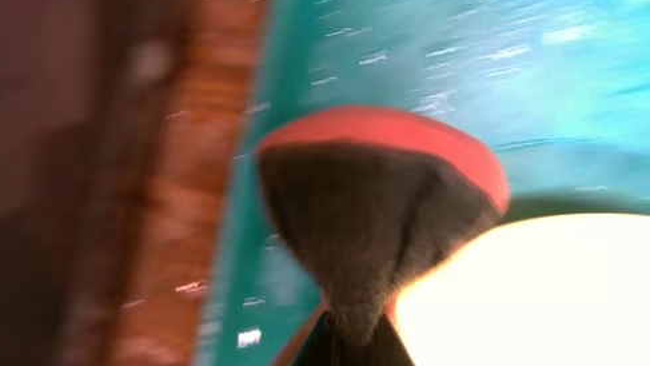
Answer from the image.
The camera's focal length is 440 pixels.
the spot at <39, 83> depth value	14.8 cm
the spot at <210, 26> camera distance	14.0 cm
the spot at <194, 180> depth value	15.2 cm
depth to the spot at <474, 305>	15.0 cm
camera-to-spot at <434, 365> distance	15.5 cm
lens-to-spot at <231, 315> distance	16.2 cm
